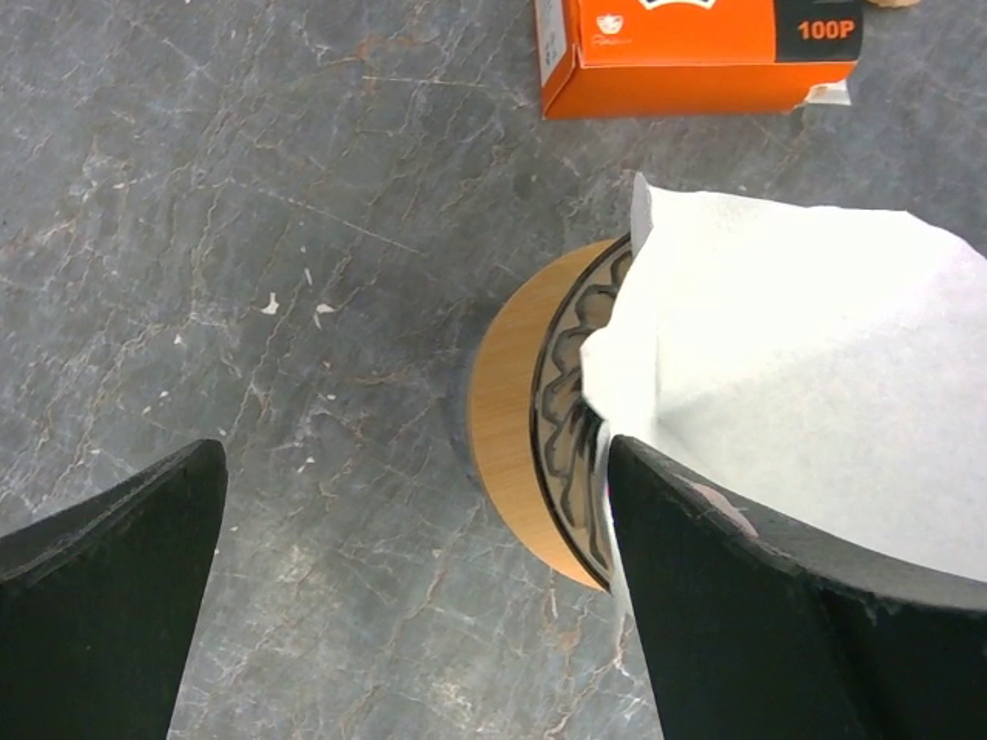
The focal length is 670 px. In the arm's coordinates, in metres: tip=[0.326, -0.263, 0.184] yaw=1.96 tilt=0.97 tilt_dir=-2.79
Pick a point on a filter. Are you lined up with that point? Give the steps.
Filter: at (822, 386)
Spot straight below the gripper: (396, 443)
Offset right in the image ≈ 0.088 m
Offset up in the image ≈ 0.015 m
Image right, in the arm's axes = (cos(yaw), sin(yaw)) = (cos(1.96), sin(1.96)) = (-0.379, 0.925)
Image up, in the arm's axes = (-sin(yaw), cos(yaw)) = (-0.925, -0.379)
Move = offset right × image right + offset up × image up = 0.088 × (-0.379, 0.925) + 0.015 × (-0.925, -0.379) = (-0.047, 0.076) m
Goal = tip + move = (0.326, -0.263) + (-0.047, 0.076) = (0.279, -0.187) m
Length of the move = √((-0.047)² + 0.076²) = 0.089 m
Lined up (within 0.02 m)? 0.089 ≥ 0.02, so no
